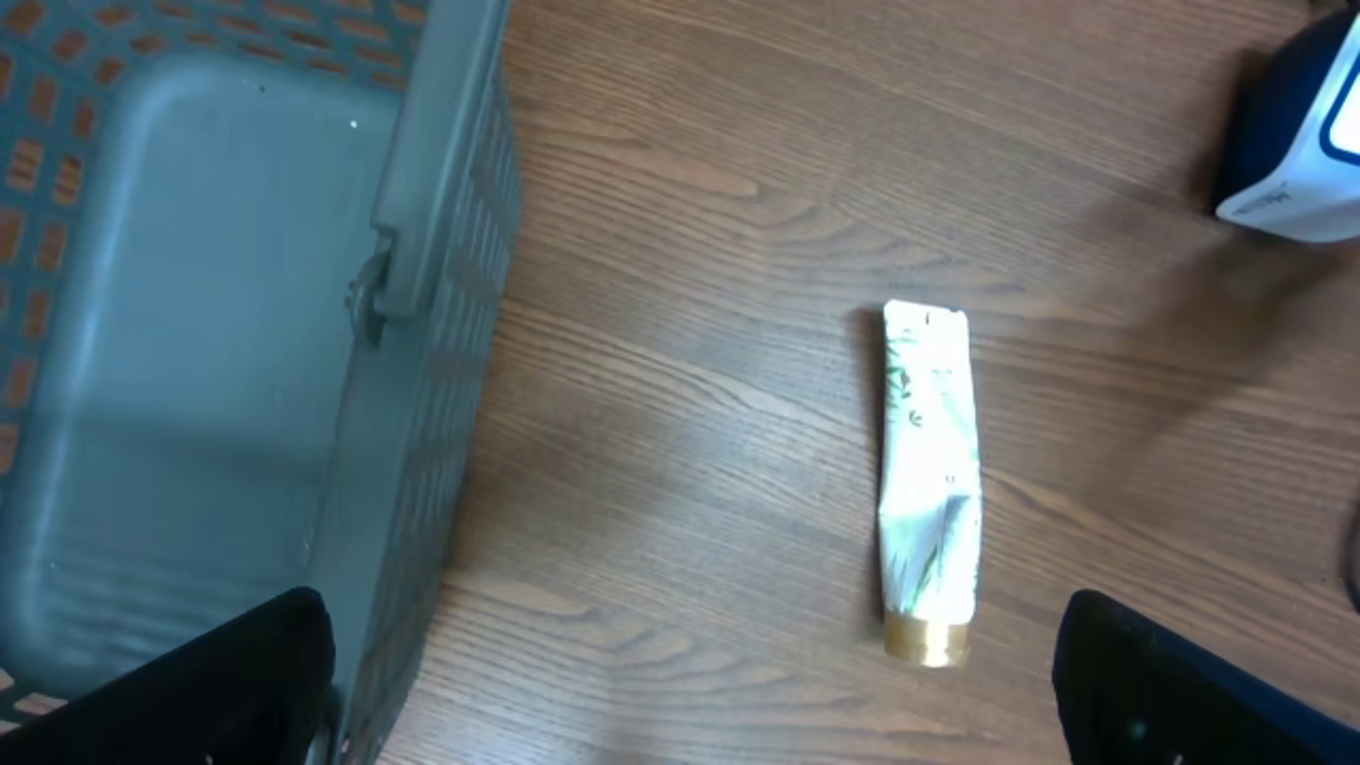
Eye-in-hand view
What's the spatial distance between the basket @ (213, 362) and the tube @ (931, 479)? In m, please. 0.43 meters
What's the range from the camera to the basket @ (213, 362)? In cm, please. 40 centimeters from the camera.
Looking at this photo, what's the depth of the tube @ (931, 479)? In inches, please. I'd estimate 16 inches.
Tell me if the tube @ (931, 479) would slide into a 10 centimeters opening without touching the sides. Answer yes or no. Yes
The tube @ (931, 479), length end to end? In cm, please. Estimated 21 centimeters.
